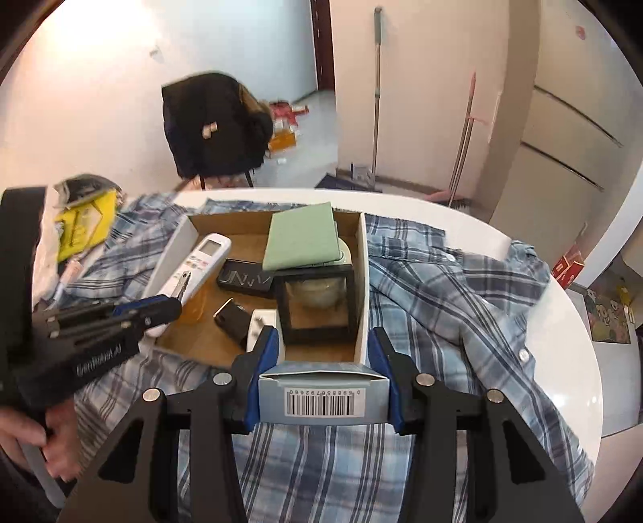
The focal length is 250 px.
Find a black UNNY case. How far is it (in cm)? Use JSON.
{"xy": [245, 282], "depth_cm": 25.9}
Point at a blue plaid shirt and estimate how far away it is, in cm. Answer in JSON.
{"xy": [462, 306], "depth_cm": 21.2}
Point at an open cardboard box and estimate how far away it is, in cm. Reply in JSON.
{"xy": [364, 282], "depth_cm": 22.4}
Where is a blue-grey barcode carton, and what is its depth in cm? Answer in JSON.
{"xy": [324, 396], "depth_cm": 7.5}
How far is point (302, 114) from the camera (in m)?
2.65
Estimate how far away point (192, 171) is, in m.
1.30
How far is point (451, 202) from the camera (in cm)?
122.4
